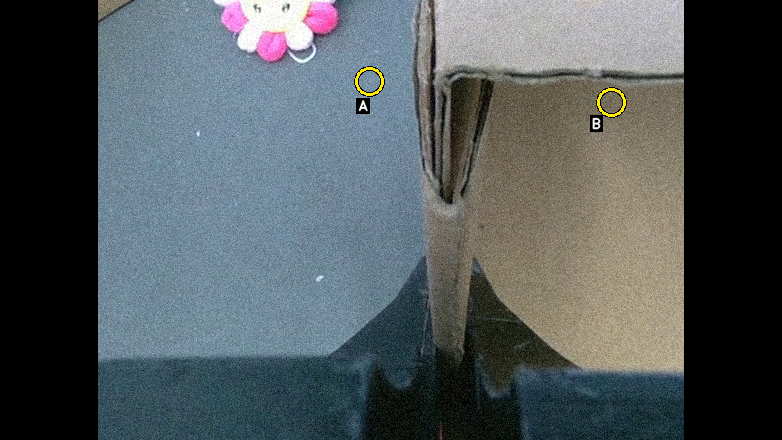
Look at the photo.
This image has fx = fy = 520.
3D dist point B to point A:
16.5 cm
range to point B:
13.8 cm
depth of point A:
28.0 cm
